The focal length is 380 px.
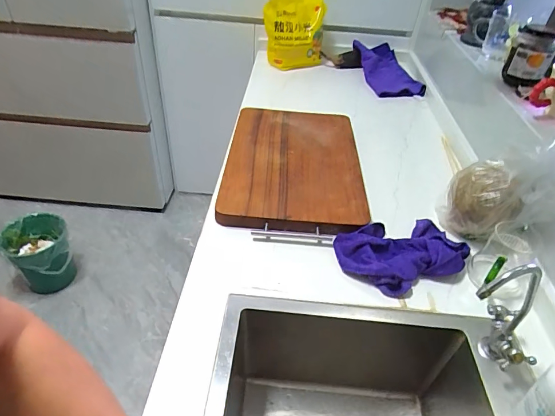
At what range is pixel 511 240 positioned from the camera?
649mm

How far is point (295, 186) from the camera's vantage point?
30.60 inches

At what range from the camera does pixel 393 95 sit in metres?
1.22

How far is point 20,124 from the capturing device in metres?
1.60

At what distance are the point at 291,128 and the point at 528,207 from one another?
1.825 feet

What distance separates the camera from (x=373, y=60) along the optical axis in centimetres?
133.3

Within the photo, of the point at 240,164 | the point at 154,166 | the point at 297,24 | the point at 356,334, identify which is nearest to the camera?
the point at 356,334

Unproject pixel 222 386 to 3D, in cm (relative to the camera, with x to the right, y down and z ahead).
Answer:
(-7.6, 24.5, 52.6)

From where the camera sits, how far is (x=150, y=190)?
5.920 feet

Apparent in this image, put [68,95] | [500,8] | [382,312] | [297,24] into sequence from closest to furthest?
[382,312], [500,8], [297,24], [68,95]

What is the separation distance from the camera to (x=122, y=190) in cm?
179.9

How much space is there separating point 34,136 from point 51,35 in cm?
44.2

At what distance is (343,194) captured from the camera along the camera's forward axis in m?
0.77

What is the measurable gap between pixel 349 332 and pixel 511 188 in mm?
369

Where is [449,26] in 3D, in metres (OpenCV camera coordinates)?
(0.508, -0.539, 1.134)

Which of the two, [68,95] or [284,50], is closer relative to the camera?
[284,50]

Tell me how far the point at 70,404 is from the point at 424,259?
0.55 metres

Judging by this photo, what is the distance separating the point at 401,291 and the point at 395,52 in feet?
3.63

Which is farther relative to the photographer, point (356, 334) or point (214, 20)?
point (214, 20)

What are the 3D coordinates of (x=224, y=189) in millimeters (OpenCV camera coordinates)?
(-108, -37, 772)

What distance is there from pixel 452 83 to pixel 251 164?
74.2cm

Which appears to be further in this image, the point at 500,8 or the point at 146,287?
the point at 146,287

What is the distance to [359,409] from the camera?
0.70 m
